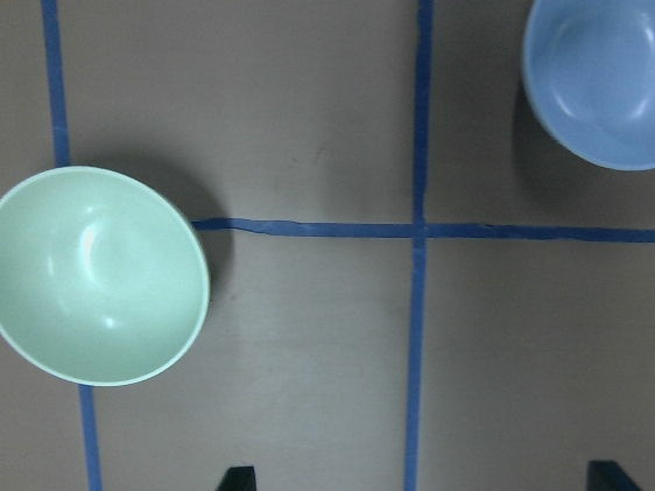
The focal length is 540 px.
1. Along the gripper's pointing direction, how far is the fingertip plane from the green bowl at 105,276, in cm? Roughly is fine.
22 cm
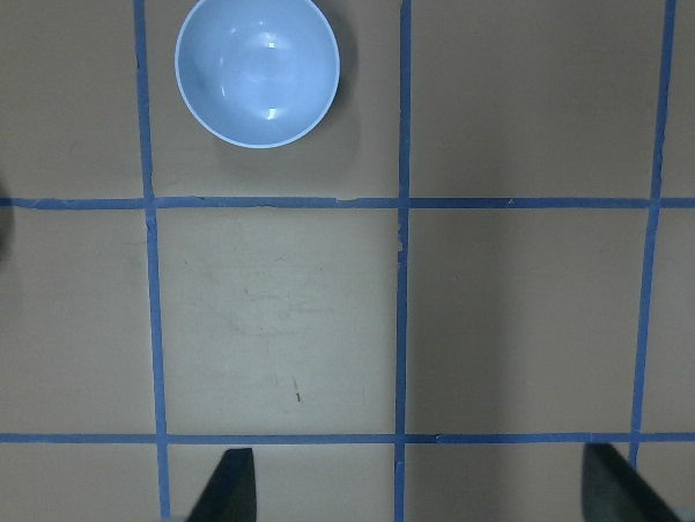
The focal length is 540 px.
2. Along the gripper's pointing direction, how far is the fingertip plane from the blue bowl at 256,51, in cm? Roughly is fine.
34 cm
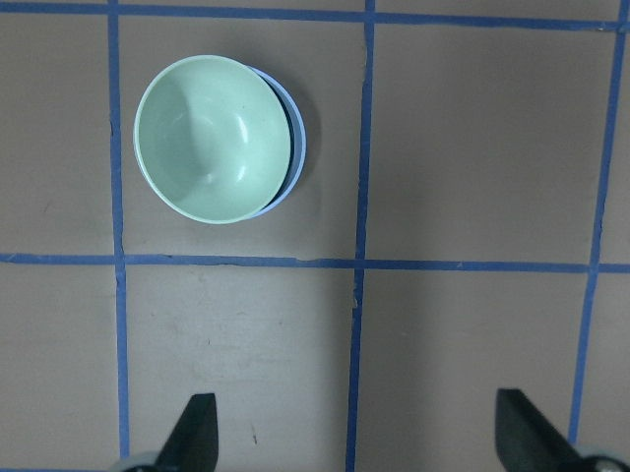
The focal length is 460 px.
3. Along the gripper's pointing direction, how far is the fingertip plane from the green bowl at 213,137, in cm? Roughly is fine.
29 cm
